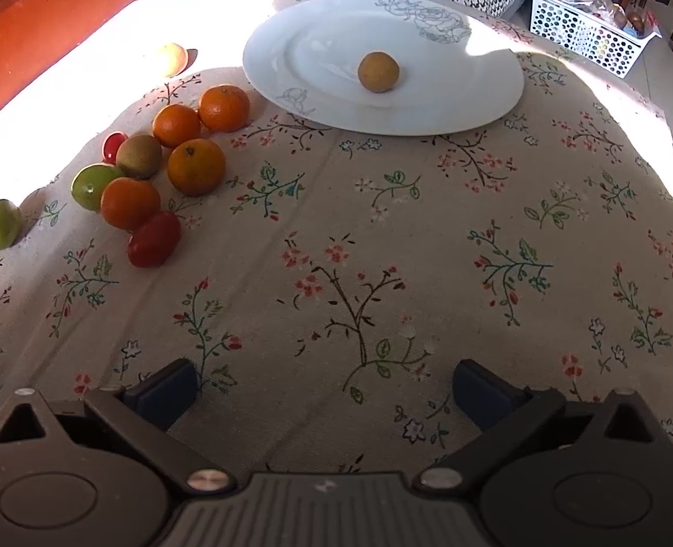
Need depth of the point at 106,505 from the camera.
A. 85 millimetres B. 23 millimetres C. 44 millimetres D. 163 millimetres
C.

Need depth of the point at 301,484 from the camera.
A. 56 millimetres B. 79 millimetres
A.

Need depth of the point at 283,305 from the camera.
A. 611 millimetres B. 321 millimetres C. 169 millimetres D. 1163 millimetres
C.

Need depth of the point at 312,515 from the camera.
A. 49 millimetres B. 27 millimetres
A.

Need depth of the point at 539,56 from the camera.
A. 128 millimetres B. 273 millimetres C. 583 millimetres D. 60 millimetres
B.

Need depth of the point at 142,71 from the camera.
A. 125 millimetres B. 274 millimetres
B.

